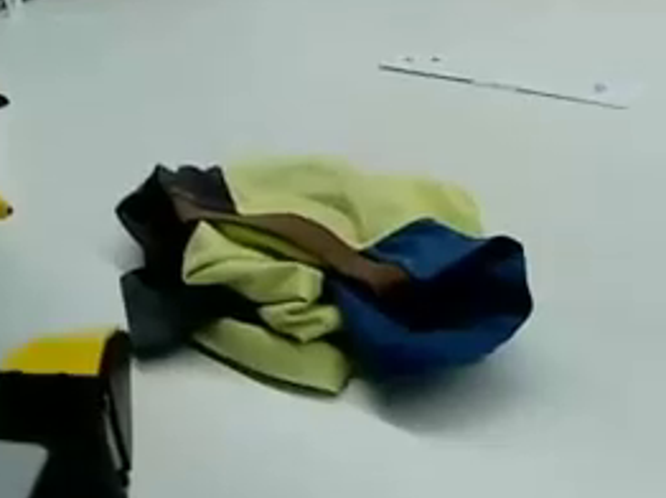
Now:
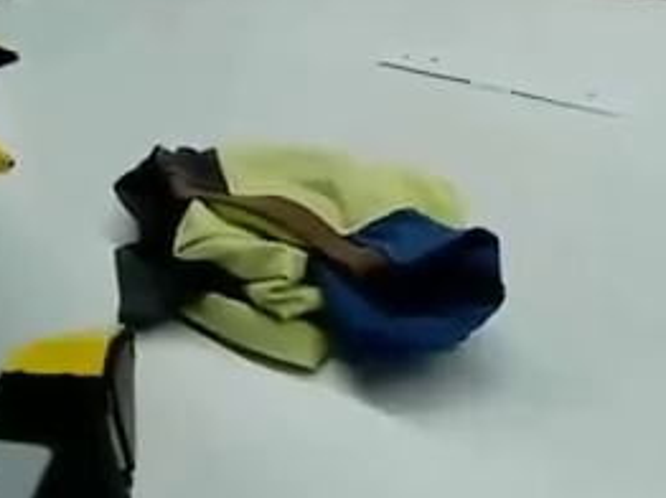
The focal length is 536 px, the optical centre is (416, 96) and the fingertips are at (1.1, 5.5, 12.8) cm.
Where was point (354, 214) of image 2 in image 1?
[369, 228]
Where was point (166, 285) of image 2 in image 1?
[176, 311]
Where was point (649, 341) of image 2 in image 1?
[663, 341]
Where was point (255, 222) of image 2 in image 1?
[267, 242]
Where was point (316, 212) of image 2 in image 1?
[330, 227]
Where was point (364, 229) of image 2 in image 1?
[380, 243]
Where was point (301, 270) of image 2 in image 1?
[317, 290]
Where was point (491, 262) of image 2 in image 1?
[517, 271]
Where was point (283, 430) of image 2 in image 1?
[301, 451]
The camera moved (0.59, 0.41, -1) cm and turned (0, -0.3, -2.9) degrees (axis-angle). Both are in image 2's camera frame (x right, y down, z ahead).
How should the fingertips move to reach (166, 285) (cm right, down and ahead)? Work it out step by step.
Match in image 1: (176, 311)
Lens distortion: too large to triangulate
Estimated depth: about 28.2 cm
Right of the camera: about -15.0 cm
Down from the camera: about 11.3 cm
From the fingertips = (right, down, depth) - fingertips = (-15.0, 11.3, 28.2) - (1.1, 5.5, 12.8) = (-16.1, 5.8, 15.4) cm
Between the fingers? no
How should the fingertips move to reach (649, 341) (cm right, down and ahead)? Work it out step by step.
Match in image 1: (663, 341)
Lens distortion: too large to triangulate
Estimated depth: about 25.3 cm
Right of the camera: about 12.8 cm
Down from the camera: about 13.5 cm
From the fingertips = (right, down, depth) - fingertips = (12.8, 13.5, 25.3) - (1.1, 5.5, 12.8) = (11.7, 8.0, 12.5) cm
Between the fingers? no
